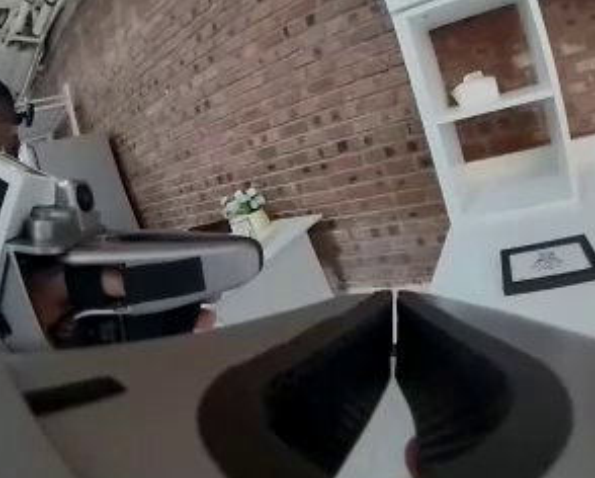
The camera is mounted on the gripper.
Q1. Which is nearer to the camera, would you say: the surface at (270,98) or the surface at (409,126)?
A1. surface at (409,126)

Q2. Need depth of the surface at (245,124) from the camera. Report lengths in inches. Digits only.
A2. 51.3

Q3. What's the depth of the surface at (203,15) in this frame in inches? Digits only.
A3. 46.4

